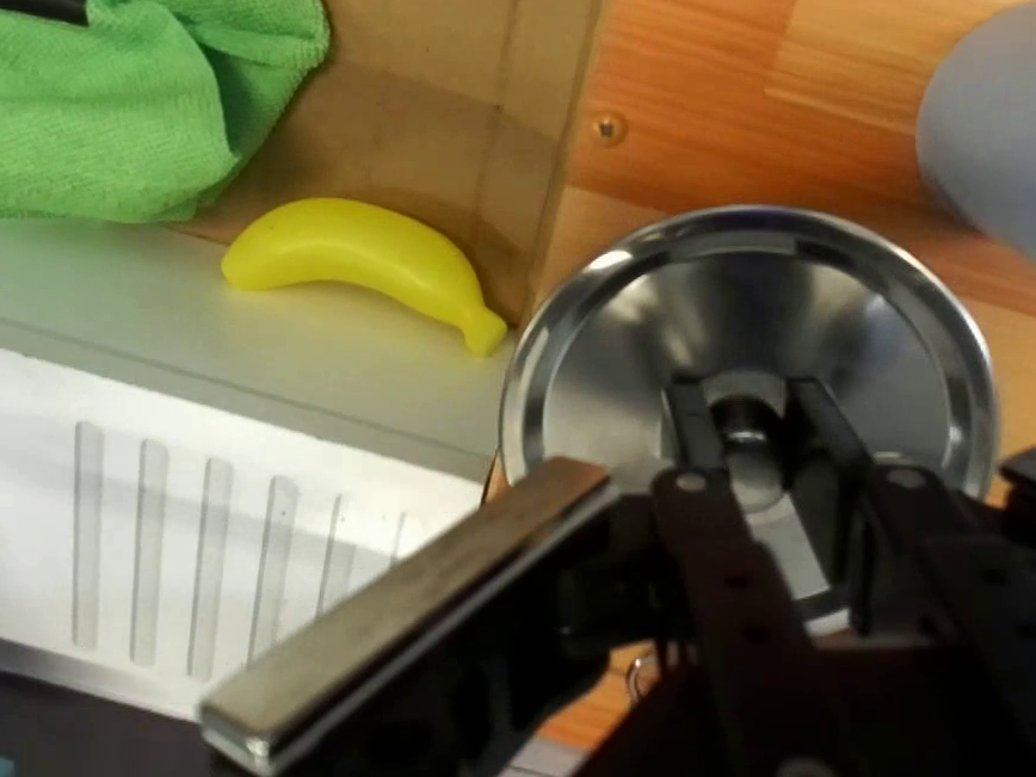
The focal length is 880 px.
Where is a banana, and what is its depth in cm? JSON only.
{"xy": [361, 259], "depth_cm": 30.0}
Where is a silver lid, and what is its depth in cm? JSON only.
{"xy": [766, 296], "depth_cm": 16.9}
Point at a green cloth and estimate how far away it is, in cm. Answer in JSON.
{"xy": [61, 100], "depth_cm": 25.6}
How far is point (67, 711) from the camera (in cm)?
27.8
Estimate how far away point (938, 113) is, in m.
0.17
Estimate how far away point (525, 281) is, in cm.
31.7
